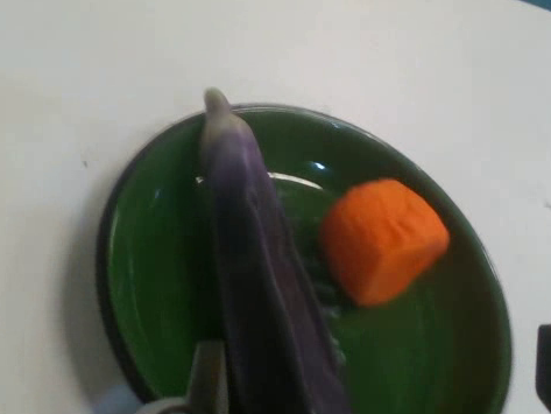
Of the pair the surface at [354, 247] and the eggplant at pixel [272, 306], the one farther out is the surface at [354, 247].
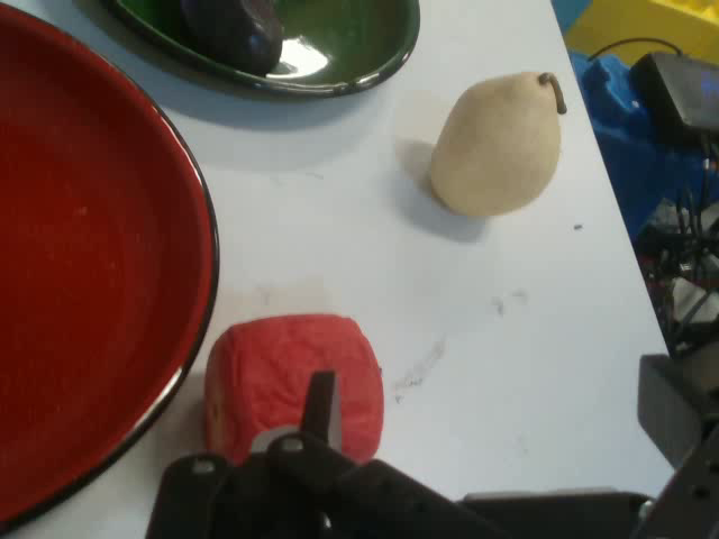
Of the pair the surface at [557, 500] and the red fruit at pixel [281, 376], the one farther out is the red fruit at pixel [281, 376].
